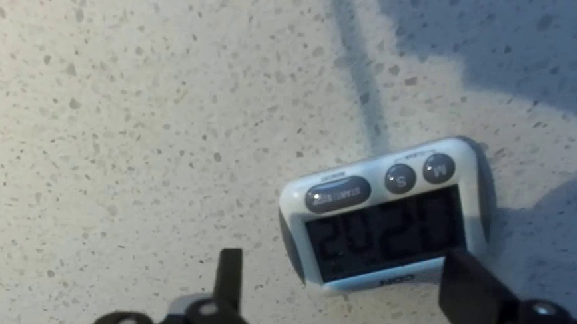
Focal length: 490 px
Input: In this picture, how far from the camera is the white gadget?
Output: 20.6 cm
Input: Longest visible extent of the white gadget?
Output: 8.8 cm
